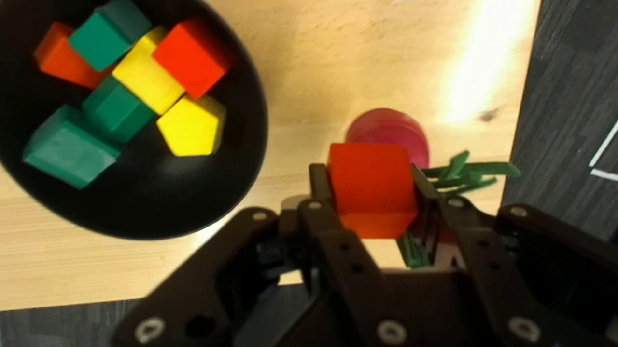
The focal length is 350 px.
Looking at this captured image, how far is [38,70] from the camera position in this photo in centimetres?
25.5

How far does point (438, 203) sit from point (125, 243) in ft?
1.001

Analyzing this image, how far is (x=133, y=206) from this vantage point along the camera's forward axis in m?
0.282

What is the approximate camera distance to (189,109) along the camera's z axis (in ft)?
0.799

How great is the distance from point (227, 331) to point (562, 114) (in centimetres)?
146.6

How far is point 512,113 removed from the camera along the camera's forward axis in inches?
11.70

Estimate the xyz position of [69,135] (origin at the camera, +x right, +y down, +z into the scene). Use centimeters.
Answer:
(-15.9, -2.7, 23.5)

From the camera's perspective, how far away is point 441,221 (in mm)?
119

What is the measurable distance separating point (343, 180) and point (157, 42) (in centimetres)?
16.4

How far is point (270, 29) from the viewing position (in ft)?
0.860

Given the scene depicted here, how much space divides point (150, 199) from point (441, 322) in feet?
0.868

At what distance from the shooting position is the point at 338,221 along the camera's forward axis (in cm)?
11.7

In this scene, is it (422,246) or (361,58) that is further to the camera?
(361,58)

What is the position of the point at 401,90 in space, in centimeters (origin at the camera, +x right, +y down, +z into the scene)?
(7.4, -6.8, 28.5)

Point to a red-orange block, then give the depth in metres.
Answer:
[372, 180], 0.157 metres

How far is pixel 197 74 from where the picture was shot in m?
0.224

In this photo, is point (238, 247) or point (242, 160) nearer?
point (238, 247)

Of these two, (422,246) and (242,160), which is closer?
(422,246)
